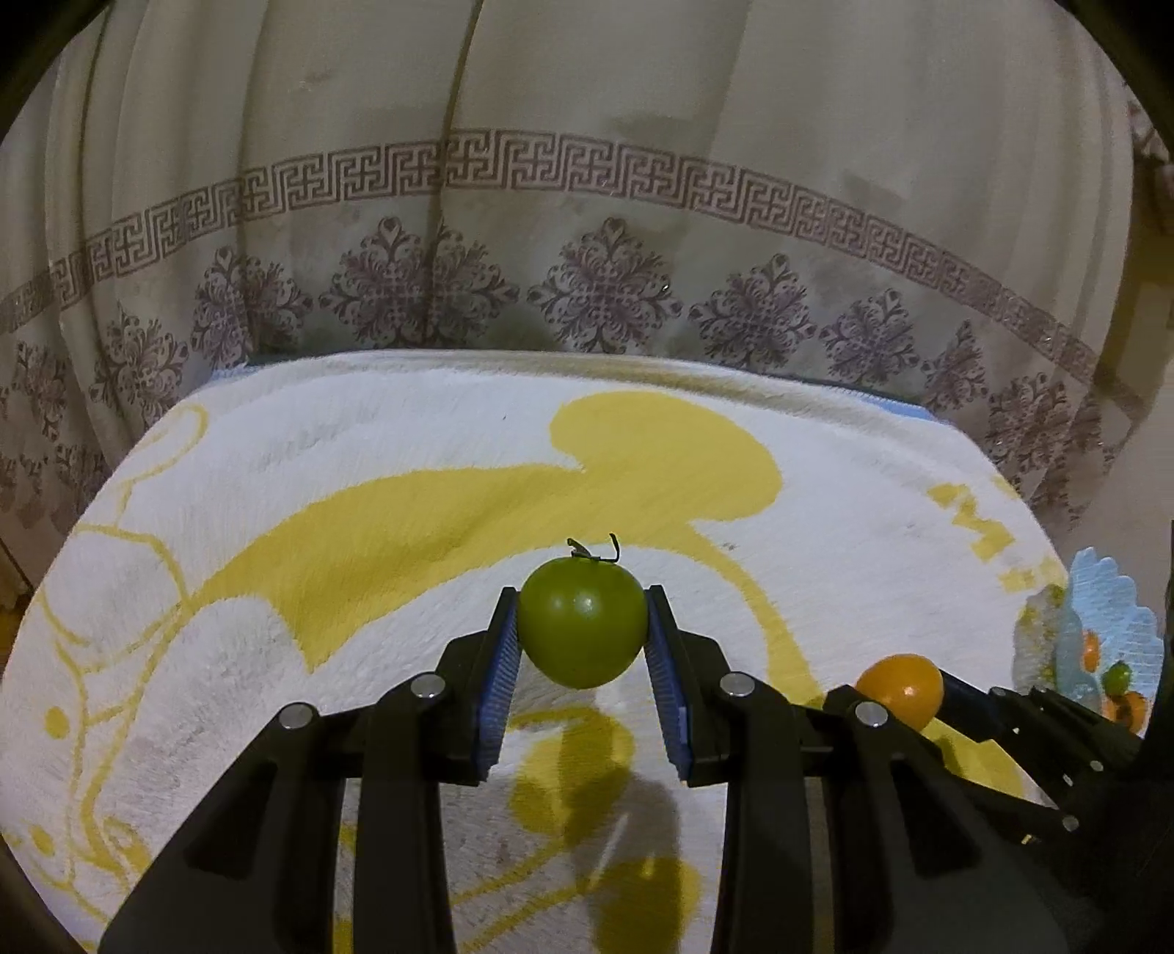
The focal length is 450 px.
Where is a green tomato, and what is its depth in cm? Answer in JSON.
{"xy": [580, 607], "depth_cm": 10.4}
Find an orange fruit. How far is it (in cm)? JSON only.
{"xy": [907, 684], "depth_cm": 11.7}
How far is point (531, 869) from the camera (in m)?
0.110
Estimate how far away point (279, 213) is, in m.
0.281
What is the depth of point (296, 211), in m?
0.286
